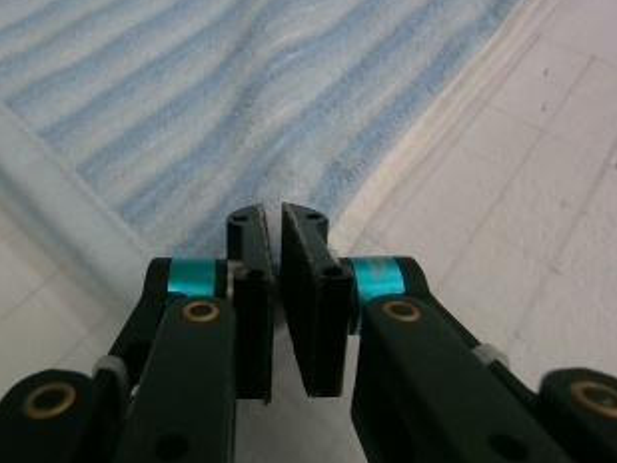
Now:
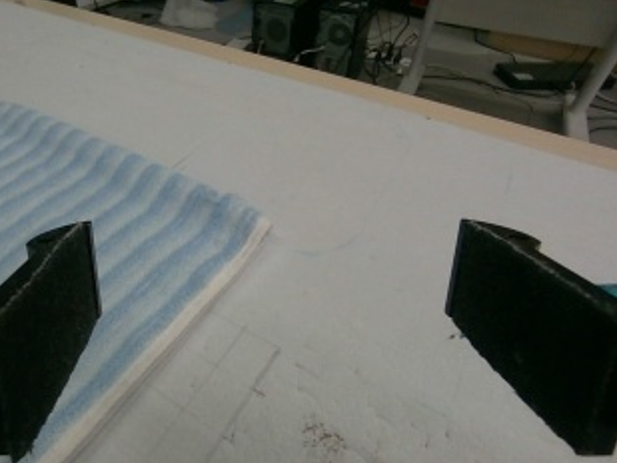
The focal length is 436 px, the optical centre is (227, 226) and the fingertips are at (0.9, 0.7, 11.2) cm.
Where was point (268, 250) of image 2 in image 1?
out of view
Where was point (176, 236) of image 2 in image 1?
out of view
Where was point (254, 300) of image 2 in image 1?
[592, 29]
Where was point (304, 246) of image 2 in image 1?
out of view
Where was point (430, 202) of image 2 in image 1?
out of view
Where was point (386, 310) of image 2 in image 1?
out of view
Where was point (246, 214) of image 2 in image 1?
out of view
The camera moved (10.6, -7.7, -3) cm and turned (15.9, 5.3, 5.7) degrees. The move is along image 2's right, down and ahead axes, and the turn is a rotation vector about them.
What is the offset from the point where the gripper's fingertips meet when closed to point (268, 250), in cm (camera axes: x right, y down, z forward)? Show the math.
Same point in image 1: out of view, so can't triangulate
Estimated depth: about 25.1 cm
Right of the camera = (x - centre x) * depth / focal length = (268 - 227) * 25.1 / 436 = 2.4 cm
Down from the camera = (y - centre y) * depth / focal length = (250 - 226) * 25.1 / 436 = 1.4 cm
From the fingertips = (right, down, depth) - fingertips = (2.4, 1.4, 25.1) - (0.9, 0.7, 11.2) = (1.5, 0.7, 13.9) cm
Between the fingers? no
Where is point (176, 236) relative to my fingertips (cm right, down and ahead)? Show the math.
Same point in image 1: out of view, so can't triangulate
Estimated depth: about 25.9 cm
Right of the camera = (x - centre x) * depth / focal length = (176 - 227) * 25.9 / 436 = -3.0 cm
Down from the camera = (y - centre y) * depth / focal length = (236 - 226) * 25.9 / 436 = 0.6 cm
From the fingertips = (right, down, depth) - fingertips = (-3.0, 0.6, 25.9) - (0.9, 0.7, 11.2) = (-3.9, -0.1, 14.7) cm
Between the fingers? no
